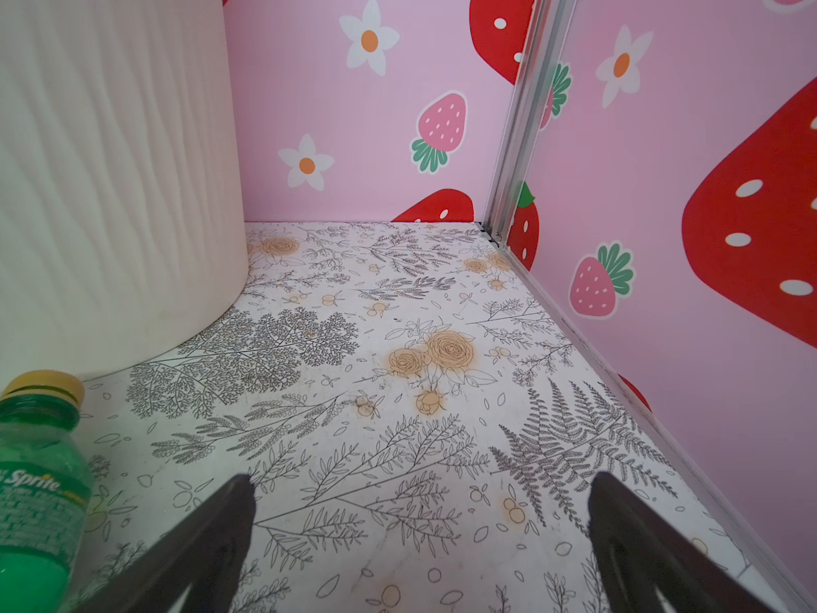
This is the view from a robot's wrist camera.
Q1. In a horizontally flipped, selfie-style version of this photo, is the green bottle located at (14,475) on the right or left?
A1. Right

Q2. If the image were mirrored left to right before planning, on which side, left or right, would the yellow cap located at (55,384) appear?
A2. Right

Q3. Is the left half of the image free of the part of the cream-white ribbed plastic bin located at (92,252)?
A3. No

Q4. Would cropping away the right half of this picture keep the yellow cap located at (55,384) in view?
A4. Yes

